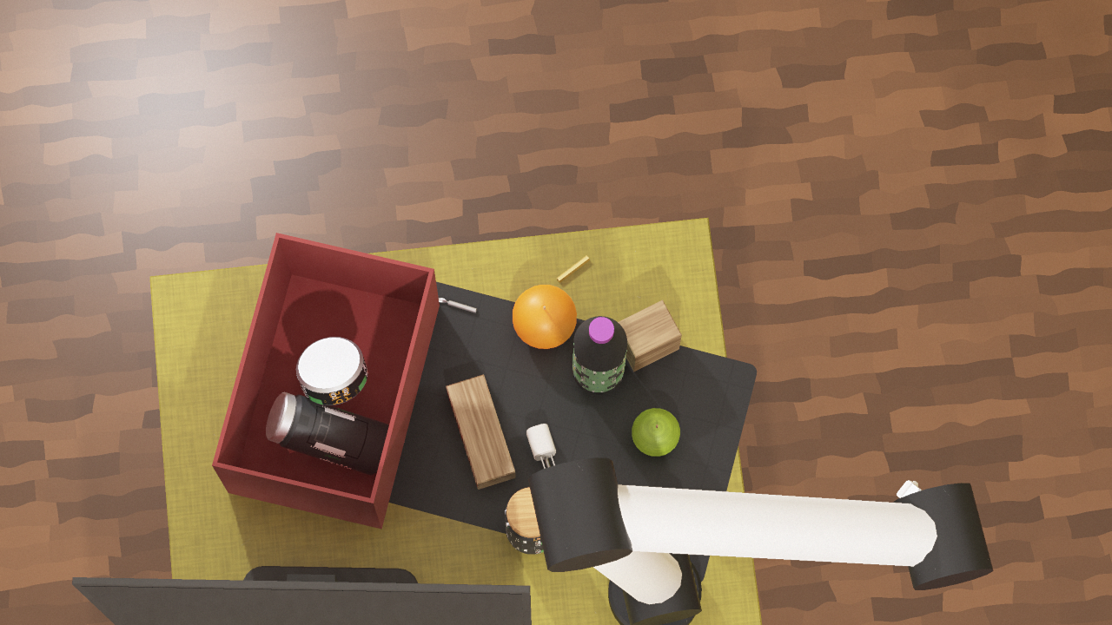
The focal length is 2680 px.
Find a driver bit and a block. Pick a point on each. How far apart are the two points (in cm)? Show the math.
Driver bit: pixel (572, 269), depth ≈ 344.8 cm
Block: pixel (650, 335), depth ≈ 335.4 cm
Gap in the image plane ≈ 12.8 cm
Depth gap = 344.8 − 335.4 = 9.4 cm
Total distance = √(gap in the image plane² + depth gap²) = √(12.8² + 9.4²) = 15.9 cm
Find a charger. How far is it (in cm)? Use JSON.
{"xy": [541, 444], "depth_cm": 335.7}
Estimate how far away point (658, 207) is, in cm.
425.3
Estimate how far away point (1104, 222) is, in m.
4.250
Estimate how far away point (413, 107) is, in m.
4.296
